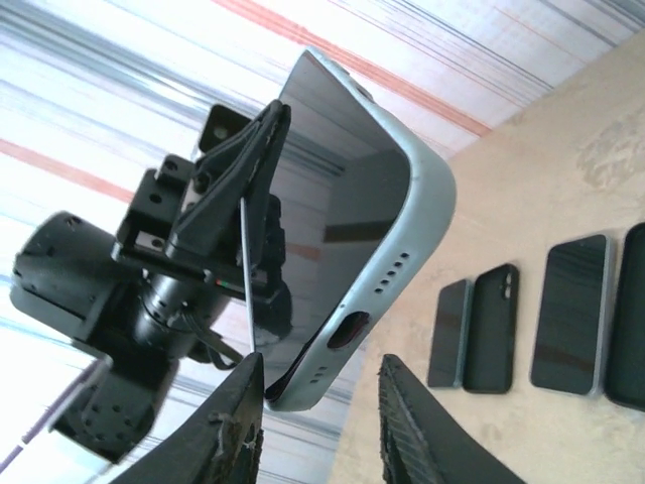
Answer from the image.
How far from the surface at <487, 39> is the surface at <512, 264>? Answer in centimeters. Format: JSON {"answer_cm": 29.0}
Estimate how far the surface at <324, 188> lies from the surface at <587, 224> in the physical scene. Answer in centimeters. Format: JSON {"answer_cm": 38.9}
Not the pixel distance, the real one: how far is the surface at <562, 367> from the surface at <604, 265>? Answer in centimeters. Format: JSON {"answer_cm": 9.7}
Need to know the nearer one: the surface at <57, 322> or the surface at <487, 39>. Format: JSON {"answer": "surface at <57, 322>"}
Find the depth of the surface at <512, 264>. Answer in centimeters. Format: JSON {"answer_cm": 47.0}
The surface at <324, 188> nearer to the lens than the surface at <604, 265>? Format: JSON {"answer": true}
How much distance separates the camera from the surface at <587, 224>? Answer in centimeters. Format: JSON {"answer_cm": 39.5}
